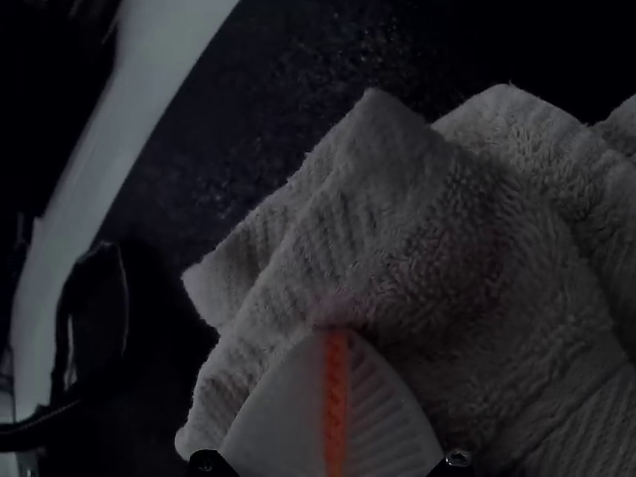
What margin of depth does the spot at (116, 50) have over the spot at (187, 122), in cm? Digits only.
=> 27.9
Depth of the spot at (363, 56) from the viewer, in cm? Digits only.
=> 19.7
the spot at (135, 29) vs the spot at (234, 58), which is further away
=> spot at (135, 29)
